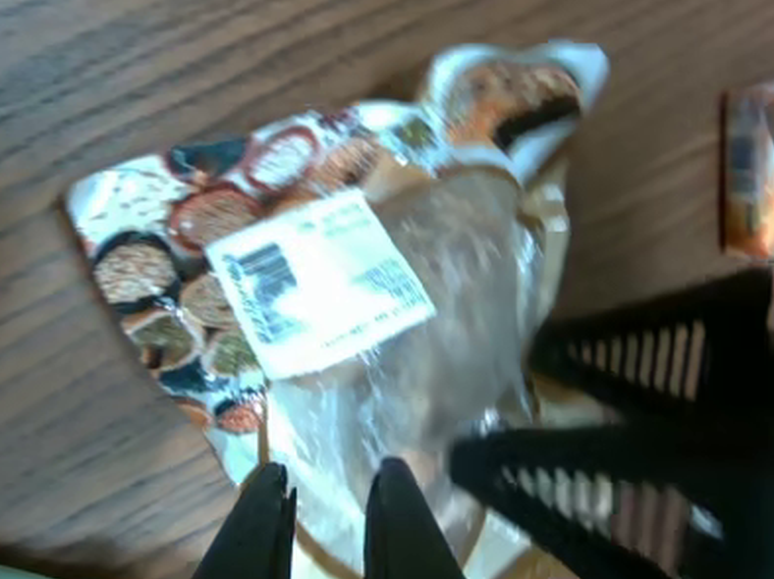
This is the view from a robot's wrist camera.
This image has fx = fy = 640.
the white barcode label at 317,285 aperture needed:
5 cm
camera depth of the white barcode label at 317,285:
17 cm
